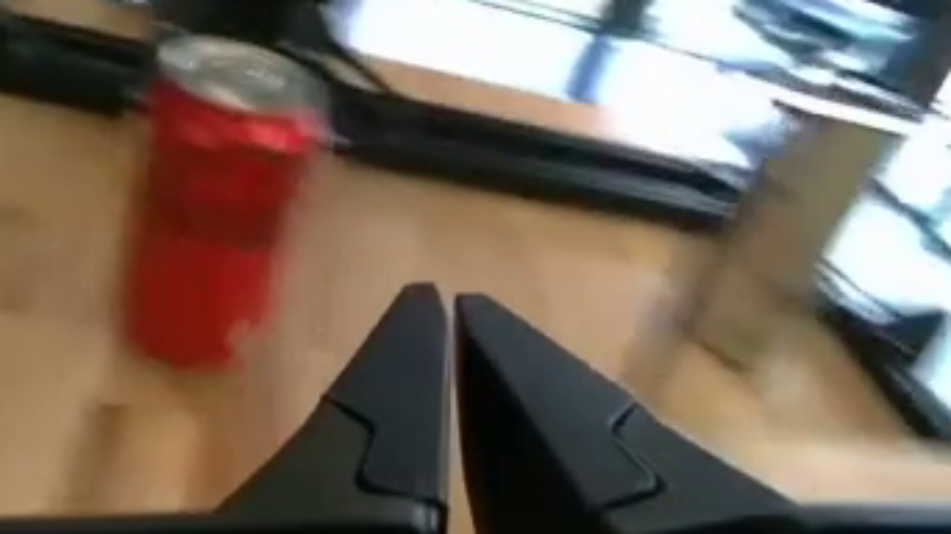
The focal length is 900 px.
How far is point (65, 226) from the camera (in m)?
0.431
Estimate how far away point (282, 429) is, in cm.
35.6
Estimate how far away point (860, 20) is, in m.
3.376
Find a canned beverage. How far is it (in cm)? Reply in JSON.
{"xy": [234, 101], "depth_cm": 31.9}
